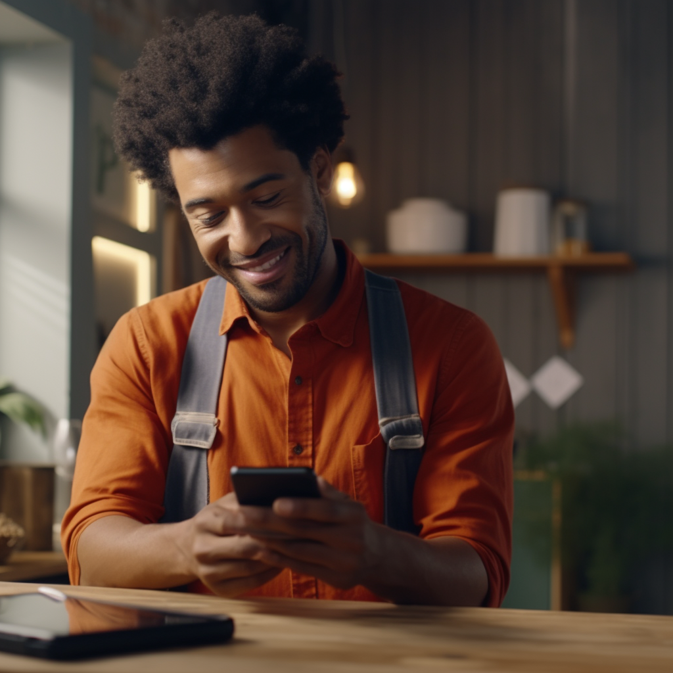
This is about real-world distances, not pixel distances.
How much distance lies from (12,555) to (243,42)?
50.4 inches

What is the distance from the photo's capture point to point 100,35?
8.94 ft

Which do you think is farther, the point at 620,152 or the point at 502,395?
the point at 620,152

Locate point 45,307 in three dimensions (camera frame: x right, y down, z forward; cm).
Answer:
(-80, -8, 257)

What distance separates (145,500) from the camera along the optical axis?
131cm

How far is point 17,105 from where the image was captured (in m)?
2.60

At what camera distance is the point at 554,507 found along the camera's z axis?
11.9ft

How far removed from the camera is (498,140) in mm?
4164

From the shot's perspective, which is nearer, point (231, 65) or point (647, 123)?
point (231, 65)

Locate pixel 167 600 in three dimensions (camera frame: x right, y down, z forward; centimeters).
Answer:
(-17, 27, 96)

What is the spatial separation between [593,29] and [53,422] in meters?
2.90

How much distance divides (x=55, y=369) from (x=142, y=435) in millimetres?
1326

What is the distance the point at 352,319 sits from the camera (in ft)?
4.69

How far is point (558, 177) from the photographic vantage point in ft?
13.4

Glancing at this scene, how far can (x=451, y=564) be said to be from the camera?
114 cm

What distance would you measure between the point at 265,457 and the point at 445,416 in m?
0.27

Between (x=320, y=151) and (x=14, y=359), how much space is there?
56.5 inches

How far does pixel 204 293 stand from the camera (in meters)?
1.49

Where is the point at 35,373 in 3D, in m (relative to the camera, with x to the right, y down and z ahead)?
(-0.83, 0.10, 2.57)

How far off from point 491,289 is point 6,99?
7.38 ft
